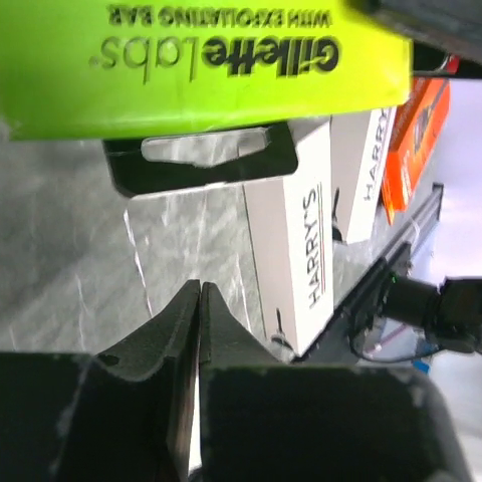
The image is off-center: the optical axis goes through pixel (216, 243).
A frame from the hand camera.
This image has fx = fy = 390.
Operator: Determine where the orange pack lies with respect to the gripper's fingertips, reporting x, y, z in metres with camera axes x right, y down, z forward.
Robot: [0.236, -0.161, 0.287]
